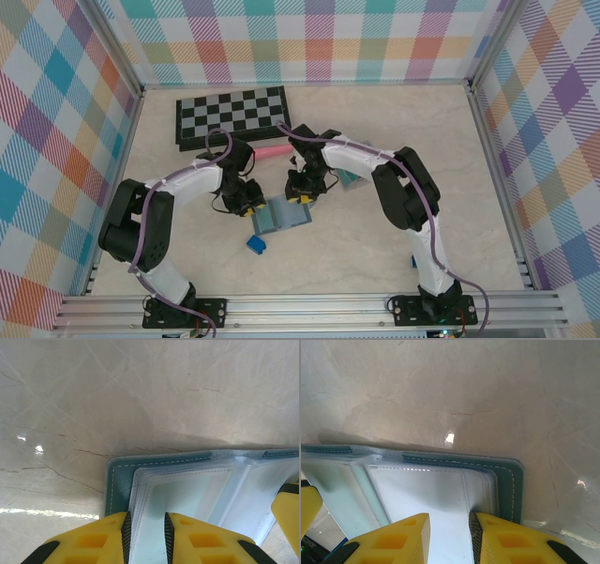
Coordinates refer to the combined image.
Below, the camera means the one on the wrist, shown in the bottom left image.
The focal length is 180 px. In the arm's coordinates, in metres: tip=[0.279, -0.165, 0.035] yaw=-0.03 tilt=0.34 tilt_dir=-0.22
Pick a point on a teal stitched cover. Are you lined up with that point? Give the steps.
Teal stitched cover: at (114, 484)
Spot straight below the gripper: (144, 512)
Error right in the image: about -0.012 m
Error up in the image: about 0.016 m
Image right, in the arm's axes = (cos(yaw), sin(yaw)) = (cos(-0.03), sin(-0.03)) = (1.000, -0.030)
Image up, in the arm's axes = (-sin(yaw), cos(yaw)) = (0.030, 1.000)
Move = error right * image right + error up * image up = -0.012 * (1.000, -0.030) + 0.016 * (0.030, 1.000) = (-0.012, 0.016) m
Target = tip + move = (0.279, -0.165) + (-0.012, 0.016) = (0.267, -0.149) m
Distance to move = sqrt((-0.012)^2 + 0.016^2) = 0.02000 m
Lined up (within 0.02 m)? 0.02000 >= 0.02, so no
